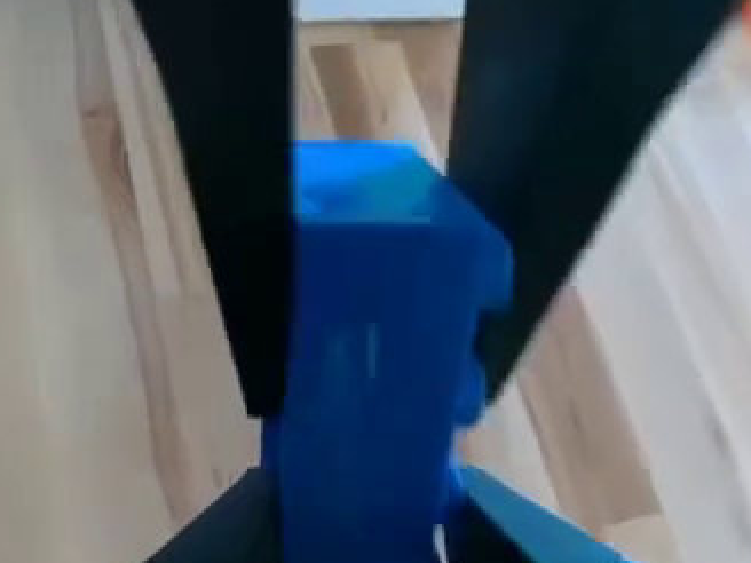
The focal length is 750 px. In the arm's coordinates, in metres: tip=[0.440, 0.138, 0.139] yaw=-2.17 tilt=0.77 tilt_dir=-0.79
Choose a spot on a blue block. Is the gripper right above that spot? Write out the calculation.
Blue block: pixel (404, 257)
Where the gripper would land: (372, 498)
Gap right in the picture: about -0.008 m (as if seen from straight overhead; perspective puts the point's pixel right of the landing spot)
Gap up in the picture: about 0.015 m
Picture right, in the arm's axes = (cos(yaw), sin(yaw)) = (cos(-2.17), sin(-2.17)) = (-0.564, -0.826)
Picture up, in the arm's axes = (-sin(yaw), cos(yaw)) = (0.826, -0.564)
Move = gap right * picture right + gap up * picture up = -0.008 * (-0.564, -0.826) + 0.015 * (0.826, -0.564) = (0.017, -0.002) m
New position = tip + move = (0.440, 0.138) + (0.017, -0.002) = (0.457, 0.136) m
Distance to move = sqrt(0.017^2 + (-0.002)^2) = 0.017 m
Lined up (within 0.02 m)? 0.017 < 0.02, so yes
